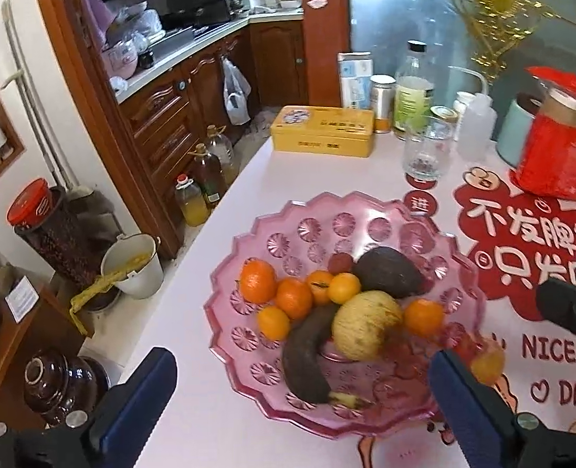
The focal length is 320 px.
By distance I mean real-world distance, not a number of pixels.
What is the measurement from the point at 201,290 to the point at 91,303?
1118 mm

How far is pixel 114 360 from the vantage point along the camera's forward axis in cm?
109.6

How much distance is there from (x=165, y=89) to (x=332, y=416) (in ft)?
4.666

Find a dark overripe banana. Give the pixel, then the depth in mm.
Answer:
(309,359), 274 mm

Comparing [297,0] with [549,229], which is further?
[297,0]

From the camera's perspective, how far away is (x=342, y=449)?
0.254 metres

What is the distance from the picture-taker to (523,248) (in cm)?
38.7

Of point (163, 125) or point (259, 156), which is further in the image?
point (163, 125)

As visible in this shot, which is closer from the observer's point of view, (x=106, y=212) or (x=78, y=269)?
(x=78, y=269)

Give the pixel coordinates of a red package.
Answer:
(574, 154)

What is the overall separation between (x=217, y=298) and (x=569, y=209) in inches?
24.23

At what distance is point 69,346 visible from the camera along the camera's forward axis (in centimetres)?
103.8

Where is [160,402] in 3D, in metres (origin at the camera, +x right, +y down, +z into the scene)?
(-0.043, 0.054, 0.090)

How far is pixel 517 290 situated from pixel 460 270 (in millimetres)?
130

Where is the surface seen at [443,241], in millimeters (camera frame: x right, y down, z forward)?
(173, 6, 330)

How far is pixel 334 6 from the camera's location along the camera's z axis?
0.514 metres

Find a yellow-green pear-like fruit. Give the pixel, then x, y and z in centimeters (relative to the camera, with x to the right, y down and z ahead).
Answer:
(367,324), at (7.1, 8.0, 27.3)

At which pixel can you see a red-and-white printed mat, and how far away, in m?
(511, 243), 0.395 m

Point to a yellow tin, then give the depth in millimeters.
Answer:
(323, 130), 546 millimeters

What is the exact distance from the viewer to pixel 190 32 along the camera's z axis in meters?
1.360

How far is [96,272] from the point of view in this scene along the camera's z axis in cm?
118.5

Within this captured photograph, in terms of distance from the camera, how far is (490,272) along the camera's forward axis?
1.207ft

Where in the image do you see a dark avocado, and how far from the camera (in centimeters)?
[388,272], 31.3 centimeters
